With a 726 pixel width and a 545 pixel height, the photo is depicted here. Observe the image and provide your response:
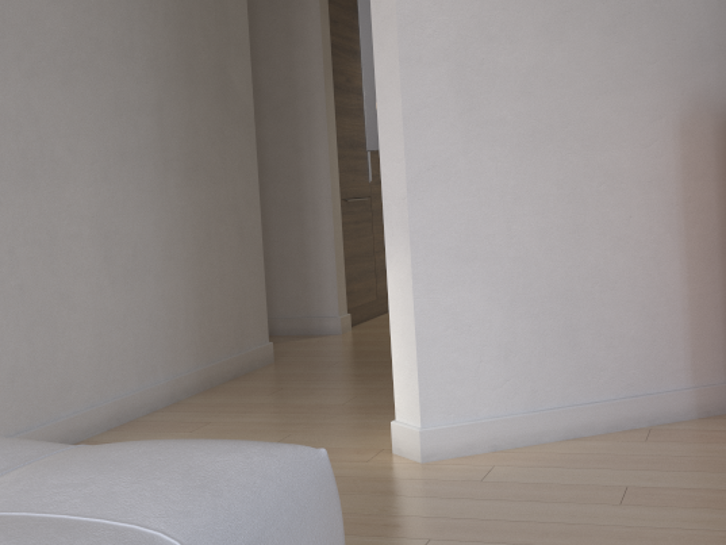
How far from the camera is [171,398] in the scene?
471cm

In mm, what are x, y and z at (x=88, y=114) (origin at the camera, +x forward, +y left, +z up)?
(4199, 978, 565)

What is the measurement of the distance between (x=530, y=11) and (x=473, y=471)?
1.37 metres

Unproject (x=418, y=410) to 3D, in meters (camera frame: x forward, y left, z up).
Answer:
(3.52, -0.16, -0.40)

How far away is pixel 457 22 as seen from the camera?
3526 mm

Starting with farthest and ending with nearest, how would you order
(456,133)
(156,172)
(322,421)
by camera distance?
(156,172)
(322,421)
(456,133)

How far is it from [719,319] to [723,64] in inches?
32.4

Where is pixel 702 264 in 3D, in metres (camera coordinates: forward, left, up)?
(3.97, -1.08, 0.03)

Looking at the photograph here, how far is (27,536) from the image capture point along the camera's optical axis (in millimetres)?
1333

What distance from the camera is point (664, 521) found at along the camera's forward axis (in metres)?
2.82

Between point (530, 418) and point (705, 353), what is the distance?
70cm

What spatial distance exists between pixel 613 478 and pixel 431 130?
1083 millimetres

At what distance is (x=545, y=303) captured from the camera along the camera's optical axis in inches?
146

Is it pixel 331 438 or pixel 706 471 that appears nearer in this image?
pixel 706 471

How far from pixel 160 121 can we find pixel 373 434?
1621mm

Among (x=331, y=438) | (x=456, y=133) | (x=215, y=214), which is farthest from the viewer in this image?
(x=215, y=214)

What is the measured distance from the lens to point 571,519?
286cm

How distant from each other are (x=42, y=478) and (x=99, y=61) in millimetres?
2926

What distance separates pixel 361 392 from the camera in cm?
476

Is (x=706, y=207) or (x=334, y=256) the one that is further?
(x=334, y=256)

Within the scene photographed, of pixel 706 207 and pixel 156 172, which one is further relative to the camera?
pixel 156 172

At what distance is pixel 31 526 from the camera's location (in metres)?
1.38

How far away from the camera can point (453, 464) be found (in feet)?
11.4
